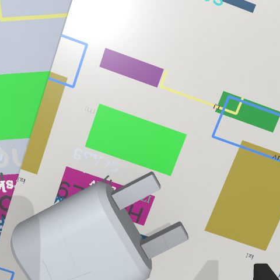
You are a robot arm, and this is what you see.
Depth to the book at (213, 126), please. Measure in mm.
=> About 150 mm.
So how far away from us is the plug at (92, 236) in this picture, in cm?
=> About 13.5 cm.
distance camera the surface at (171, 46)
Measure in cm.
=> About 14.4 cm.
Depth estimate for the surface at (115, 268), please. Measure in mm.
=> About 138 mm.
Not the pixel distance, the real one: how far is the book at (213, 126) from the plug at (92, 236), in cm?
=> About 6.0 cm.
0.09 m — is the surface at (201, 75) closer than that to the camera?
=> No.
